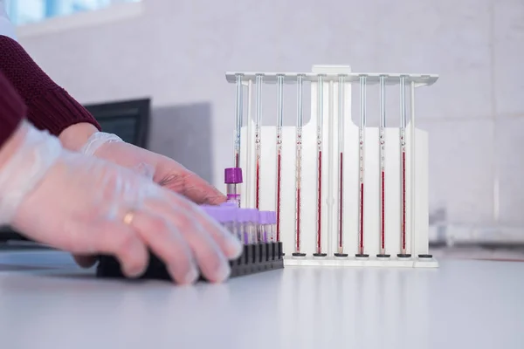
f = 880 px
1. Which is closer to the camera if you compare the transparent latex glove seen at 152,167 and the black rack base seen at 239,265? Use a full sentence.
From the camera's viewpoint, the closer of the transparent latex glove seen at 152,167 and the black rack base seen at 239,265 is the black rack base.
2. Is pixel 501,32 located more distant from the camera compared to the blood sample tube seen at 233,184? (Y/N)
Y
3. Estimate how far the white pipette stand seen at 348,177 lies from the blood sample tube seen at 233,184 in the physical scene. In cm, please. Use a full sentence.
Going straight from the blood sample tube seen at 233,184 to the white pipette stand seen at 348,177 covers 11.0 cm.
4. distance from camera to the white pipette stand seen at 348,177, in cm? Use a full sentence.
The image puts the white pipette stand seen at 348,177 at a depth of 79.7 cm.
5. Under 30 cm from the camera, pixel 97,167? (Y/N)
N
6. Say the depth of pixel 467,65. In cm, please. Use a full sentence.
Seen from the camera, pixel 467,65 lies at a depth of 103.6 cm.
